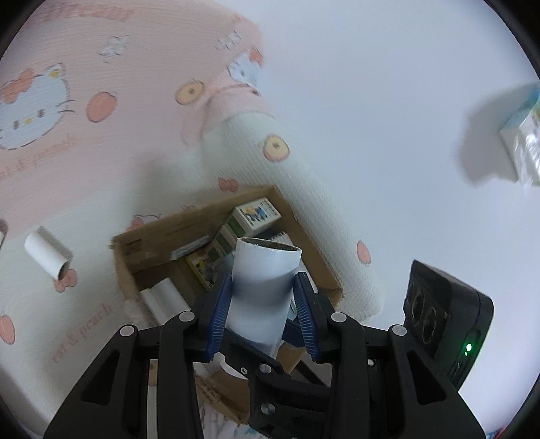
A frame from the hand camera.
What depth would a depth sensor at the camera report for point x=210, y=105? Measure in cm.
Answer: ~40.3 centimetres.
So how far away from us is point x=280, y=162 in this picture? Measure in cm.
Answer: ~38.2 centimetres.
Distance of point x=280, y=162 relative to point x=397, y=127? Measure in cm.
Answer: ~26.7 centimetres.
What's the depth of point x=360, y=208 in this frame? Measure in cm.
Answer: ~40.3 centimetres.
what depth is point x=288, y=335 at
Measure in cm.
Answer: ~14.5 centimetres.
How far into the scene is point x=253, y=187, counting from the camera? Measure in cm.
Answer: ~42.0 centimetres.
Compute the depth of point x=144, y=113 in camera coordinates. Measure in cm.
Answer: ~35.8 centimetres.
